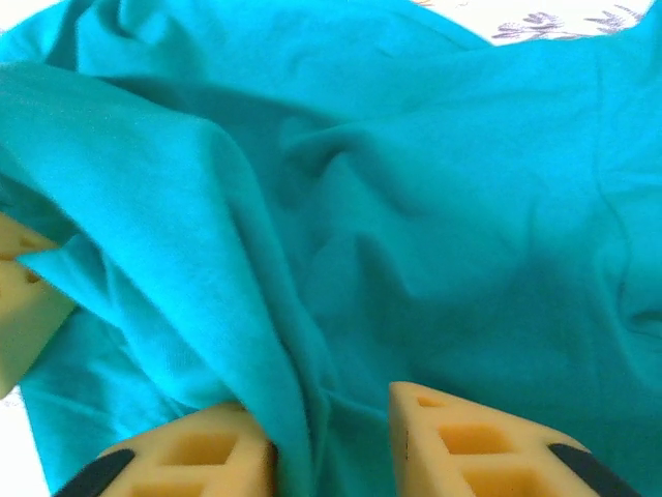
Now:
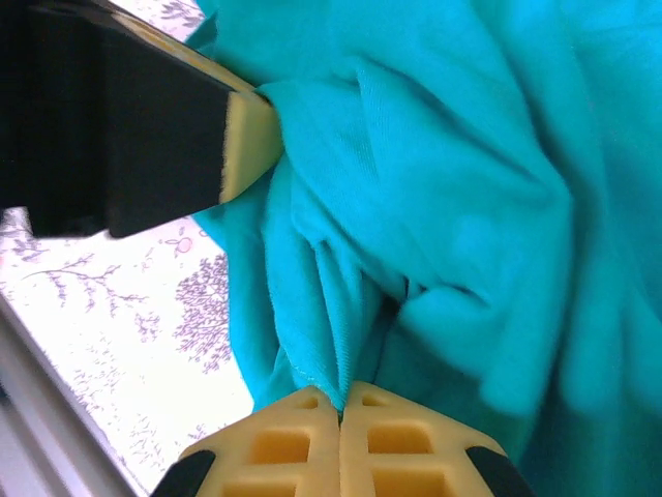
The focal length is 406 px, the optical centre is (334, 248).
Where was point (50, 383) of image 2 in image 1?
out of view
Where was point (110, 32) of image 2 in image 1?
moved
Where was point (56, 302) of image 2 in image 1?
out of view
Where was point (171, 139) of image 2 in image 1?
out of view
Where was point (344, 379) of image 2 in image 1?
moved
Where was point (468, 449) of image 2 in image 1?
on the gripper
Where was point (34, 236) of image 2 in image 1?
out of view
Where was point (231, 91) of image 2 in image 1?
moved
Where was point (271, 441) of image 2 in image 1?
on the gripper
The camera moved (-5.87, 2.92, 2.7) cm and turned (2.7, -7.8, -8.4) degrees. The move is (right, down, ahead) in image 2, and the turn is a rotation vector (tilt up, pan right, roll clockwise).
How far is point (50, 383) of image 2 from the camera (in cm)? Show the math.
Match in image 1: out of view, so can't triangulate
Depth by eye ≈ 22.9 cm
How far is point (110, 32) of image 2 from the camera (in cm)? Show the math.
Match in image 1: it moved, so can't triangulate
Depth by eye ≈ 9.2 cm
